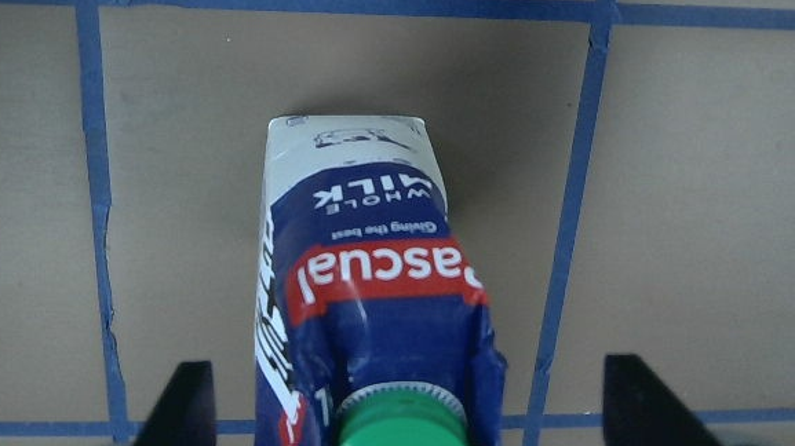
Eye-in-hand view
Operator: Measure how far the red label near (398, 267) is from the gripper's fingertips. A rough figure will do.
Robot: Roughly 0.03 m.
